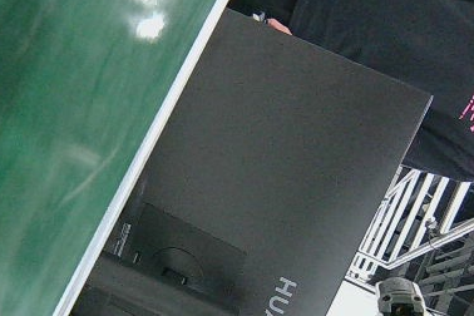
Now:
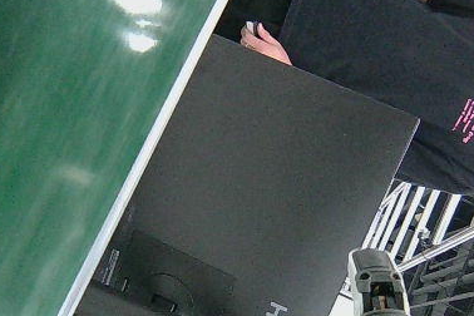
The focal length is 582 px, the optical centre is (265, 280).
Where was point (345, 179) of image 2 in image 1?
[356, 156]
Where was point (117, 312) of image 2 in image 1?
[128, 283]
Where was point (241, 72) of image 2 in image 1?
[254, 46]
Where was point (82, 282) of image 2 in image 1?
[102, 236]
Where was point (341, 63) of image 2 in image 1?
[352, 46]
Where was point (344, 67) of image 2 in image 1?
[355, 50]
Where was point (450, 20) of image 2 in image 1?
[463, 4]
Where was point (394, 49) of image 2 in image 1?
[406, 33]
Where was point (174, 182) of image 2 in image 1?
[186, 156]
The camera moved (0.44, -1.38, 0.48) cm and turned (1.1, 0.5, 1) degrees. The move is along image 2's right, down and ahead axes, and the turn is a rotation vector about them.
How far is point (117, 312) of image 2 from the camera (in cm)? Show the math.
In image 1: (128, 283)
Lens distortion: small
Corrected for the turn = (128, 283) rotated by (-1.1, -0.5, -1) degrees = (123, 297)
Parallax in y = 297 - 312 = -15 px
Pixels from centre = 297 - 280 = 17 px
Depth = (focal length * move down - pixels from centre * move ahead) / parallax = (582 * (-1.38) - 17 * 0.48) / (-15) = (-803.16 - 8.16) / (-15) = -811.32 / (-15) = 54.1 cm
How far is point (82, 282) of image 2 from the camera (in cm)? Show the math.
In image 1: (102, 236)
Lens distortion: small
Corrected for the turn = (102, 236) rotated by (-1.1, -0.5, -1) degrees = (96, 250)
Parallax in y = 250 - 282 = -32 px
Pixels from centre = 250 - 280 = -30 px
Depth = (focal length * move down - pixels from centre * move ahead) / parallax = (582 * (-1.38) - (-30) * 0.48) / (-32) = (-803.16 - (-14.4)) / (-32) = -788.76 / (-32) = 24.6 cm
